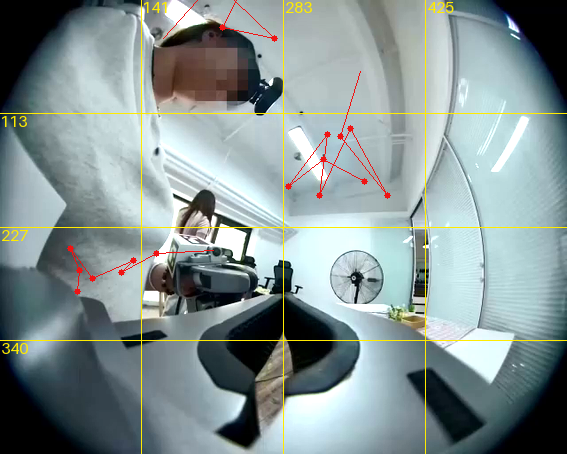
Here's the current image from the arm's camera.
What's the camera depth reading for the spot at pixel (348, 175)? About 3.03 metres.
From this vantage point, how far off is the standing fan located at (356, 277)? About 1.70 metres.
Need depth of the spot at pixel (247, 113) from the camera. About 1.84 metres.
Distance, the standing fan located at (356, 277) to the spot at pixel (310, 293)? About 1.51 metres.
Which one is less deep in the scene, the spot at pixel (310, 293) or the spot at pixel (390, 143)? The spot at pixel (390, 143).
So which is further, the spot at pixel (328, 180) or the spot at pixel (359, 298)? The spot at pixel (328, 180).
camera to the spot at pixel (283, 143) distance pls About 2.41 metres.
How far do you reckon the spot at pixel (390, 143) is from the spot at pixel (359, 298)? About 2.62 metres.
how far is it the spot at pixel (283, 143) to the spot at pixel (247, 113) About 0.88 metres.
